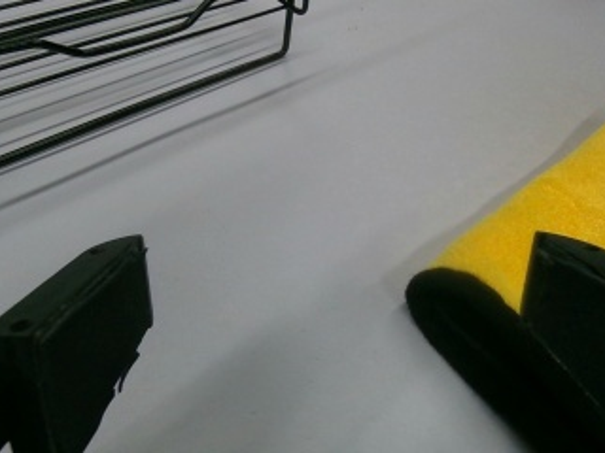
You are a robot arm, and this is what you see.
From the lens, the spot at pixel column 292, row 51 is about 264 mm away.
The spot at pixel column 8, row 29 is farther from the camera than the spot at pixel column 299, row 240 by 77 mm.
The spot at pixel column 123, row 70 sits 236 mm from the camera.
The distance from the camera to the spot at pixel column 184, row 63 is 246 mm.
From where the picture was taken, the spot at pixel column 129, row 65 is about 240 mm away.
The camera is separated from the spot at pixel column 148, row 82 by 232 mm.
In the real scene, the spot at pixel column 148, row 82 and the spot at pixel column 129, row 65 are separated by 22 mm, point to point.
